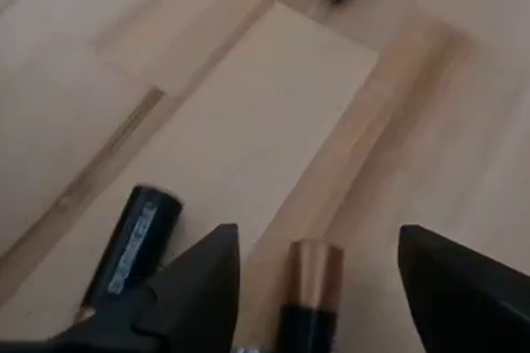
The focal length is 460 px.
A horizontal line sweeps down the photo from the top edge. Which of the dark battery @ 131,245 or the copper-ended battery @ 296,328 does it touch first?
1. the dark battery
2. the copper-ended battery

1.

After turning the image 90 degrees counterclockwise, is the dark battery @ 131,245 above or below the copper-ended battery @ 296,328?
1. below
2. above

1.

If you reflected this image in a mirror held along its side edge, would the reflection show the dark battery @ 131,245 to the right or left of the copper-ended battery @ 296,328?
1. left
2. right

2.

